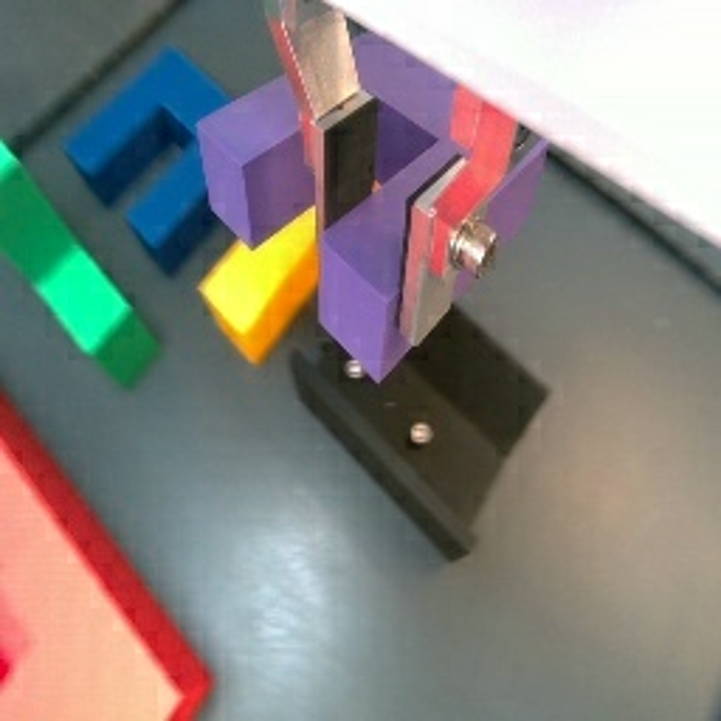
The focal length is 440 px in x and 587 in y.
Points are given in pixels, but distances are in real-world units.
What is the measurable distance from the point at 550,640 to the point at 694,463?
0.419ft

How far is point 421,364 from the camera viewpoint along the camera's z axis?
281mm

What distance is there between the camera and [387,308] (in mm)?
142

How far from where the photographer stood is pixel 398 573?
10.03 inches

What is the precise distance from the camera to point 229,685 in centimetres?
23.8

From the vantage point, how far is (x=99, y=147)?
0.31 meters

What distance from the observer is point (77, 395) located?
0.937 feet

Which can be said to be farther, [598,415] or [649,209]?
[649,209]

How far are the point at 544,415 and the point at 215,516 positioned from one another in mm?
211

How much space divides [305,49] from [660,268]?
0.30 meters

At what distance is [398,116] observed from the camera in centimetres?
19.7

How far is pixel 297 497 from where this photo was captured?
0.27m

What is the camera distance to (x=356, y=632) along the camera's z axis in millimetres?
246

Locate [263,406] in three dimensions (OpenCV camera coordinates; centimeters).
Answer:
(-5.7, 2.1, 28.4)

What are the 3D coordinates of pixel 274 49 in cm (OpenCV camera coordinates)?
(-6.7, -20.4, 37.8)

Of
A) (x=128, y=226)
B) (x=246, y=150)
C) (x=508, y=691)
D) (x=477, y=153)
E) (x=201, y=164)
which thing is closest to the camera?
(x=477, y=153)

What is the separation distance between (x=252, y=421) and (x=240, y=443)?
1.3 centimetres

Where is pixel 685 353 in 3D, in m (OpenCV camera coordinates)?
(0.226, -0.005, 0.295)

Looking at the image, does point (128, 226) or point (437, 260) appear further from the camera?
point (128, 226)

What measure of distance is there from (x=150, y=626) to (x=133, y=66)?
339 mm

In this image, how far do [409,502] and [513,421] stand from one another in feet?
0.24

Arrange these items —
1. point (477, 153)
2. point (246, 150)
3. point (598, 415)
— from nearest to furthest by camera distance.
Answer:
point (477, 153) → point (246, 150) → point (598, 415)
